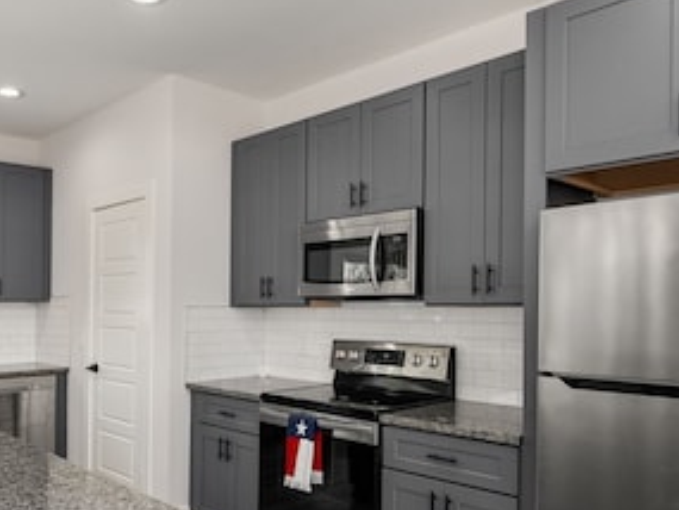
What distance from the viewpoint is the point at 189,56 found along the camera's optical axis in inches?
143

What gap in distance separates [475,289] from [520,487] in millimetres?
867

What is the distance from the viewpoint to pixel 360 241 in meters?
3.44

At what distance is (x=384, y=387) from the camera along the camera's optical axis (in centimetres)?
354

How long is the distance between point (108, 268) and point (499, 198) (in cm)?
252

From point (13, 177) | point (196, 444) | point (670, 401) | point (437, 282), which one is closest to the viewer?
point (670, 401)

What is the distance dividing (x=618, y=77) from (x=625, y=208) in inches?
20.2

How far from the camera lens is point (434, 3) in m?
3.17

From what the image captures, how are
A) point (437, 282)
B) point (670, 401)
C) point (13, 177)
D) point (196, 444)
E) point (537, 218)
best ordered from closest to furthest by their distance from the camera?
point (670, 401) → point (537, 218) → point (437, 282) → point (196, 444) → point (13, 177)

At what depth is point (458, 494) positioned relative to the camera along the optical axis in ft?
8.72

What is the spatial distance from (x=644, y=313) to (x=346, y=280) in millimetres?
1620

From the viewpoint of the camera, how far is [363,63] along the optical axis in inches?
153

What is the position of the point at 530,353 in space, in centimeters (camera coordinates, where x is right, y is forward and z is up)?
(68, 255, -37)

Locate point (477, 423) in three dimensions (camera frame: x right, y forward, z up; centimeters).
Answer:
(54, 274, -68)

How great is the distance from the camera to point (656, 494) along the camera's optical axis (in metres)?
2.00

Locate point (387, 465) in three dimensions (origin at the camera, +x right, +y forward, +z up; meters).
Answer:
(0.20, 2.88, -0.90)

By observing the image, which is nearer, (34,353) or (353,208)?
(353,208)

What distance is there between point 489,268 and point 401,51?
1369 millimetres

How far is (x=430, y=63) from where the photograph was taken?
3.61 m

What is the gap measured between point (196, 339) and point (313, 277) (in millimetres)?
841

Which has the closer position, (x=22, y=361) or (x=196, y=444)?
(x=196, y=444)

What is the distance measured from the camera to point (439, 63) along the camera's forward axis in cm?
357

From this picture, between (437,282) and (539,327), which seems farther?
(437,282)
